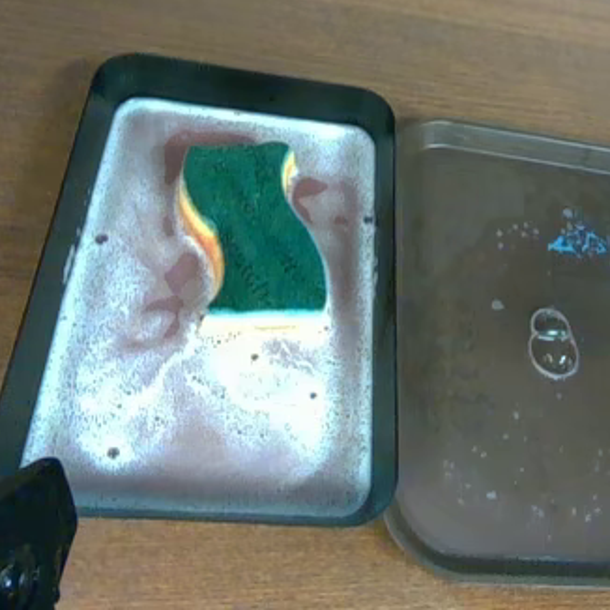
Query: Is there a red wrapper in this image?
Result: No
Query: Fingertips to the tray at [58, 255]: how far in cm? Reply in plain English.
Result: The fingertips are 29.6 cm from the tray at [58, 255].
